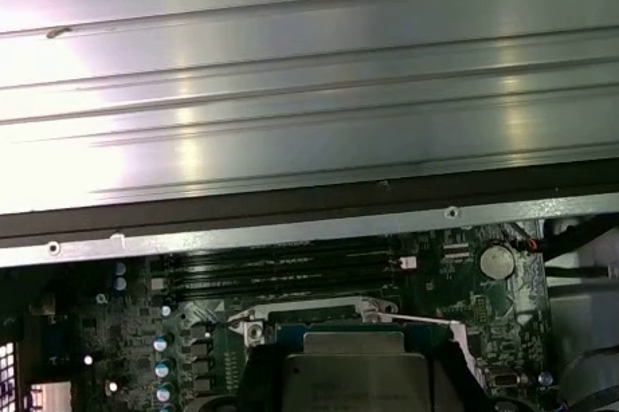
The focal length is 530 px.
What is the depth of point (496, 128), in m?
0.362
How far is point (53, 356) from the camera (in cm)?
31.6
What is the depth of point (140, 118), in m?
0.371
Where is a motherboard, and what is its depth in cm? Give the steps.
Location: (155, 333)
Edge pixels: (42, 344), (547, 311)
Span in pixels = sqrt((547 - 42)**2 + (344 - 311)**2) = 506 px
Actual span ~ 30.3 cm
Depth = focal length * actual span / span in pixels = 530 * 30.3 / 506 = 31.7 cm
